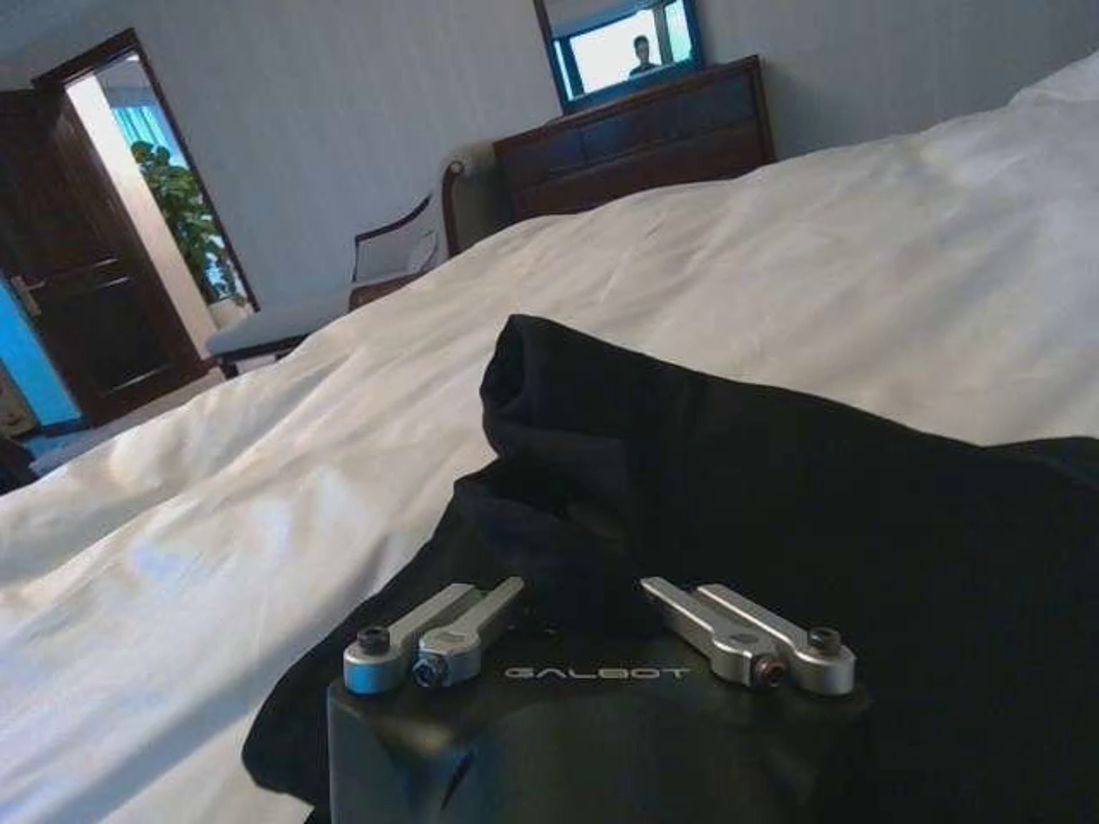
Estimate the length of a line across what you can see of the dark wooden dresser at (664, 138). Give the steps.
Real span ≈ 113.5 cm
Edge pixels: (505, 182), (767, 110)
Span in pixels = sqrt((767 - 505)^2 + (182 - 110)^2) = 272 px
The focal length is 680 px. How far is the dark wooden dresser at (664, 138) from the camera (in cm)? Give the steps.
Depth = focal length * real span / span in pixels = 680 * 113.5 / 272 = 283.8 cm
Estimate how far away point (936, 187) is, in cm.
72.2
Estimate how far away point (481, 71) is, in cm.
334.7
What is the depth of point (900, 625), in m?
0.212
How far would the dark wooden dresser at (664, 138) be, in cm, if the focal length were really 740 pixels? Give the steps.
Depth = focal length * real span / span in pixels = 740 * 113.5 / 272 = 308.8 cm
